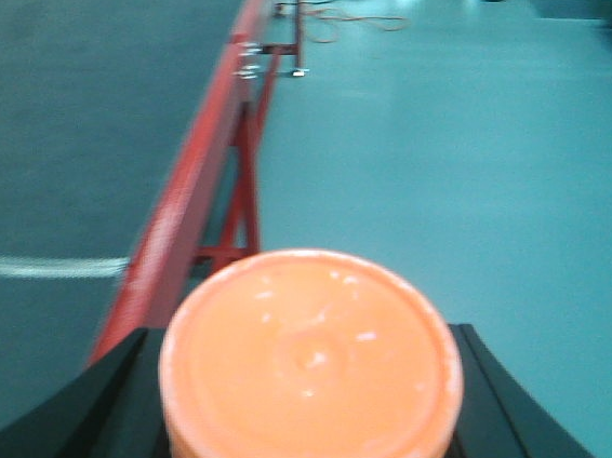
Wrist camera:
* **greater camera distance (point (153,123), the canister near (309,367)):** point (153,123)
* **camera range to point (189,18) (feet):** 3.7
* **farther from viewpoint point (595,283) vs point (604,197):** point (604,197)
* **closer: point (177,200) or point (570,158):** point (177,200)
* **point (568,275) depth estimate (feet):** 5.2
